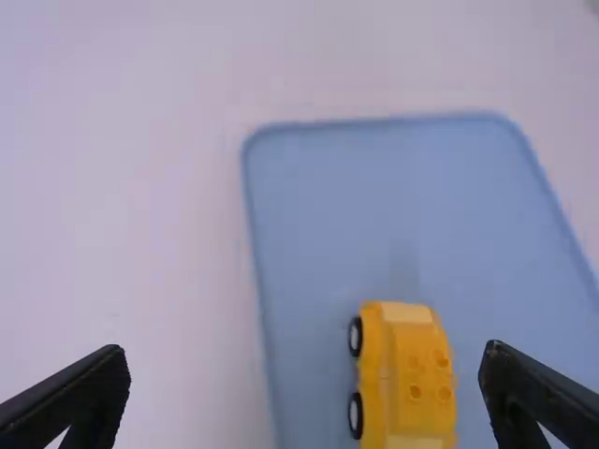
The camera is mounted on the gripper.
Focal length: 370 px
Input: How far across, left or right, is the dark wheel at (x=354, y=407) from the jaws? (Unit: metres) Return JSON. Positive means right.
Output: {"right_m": 0.034}
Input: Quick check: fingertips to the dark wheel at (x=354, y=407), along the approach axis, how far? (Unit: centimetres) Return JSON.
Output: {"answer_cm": 9.3}
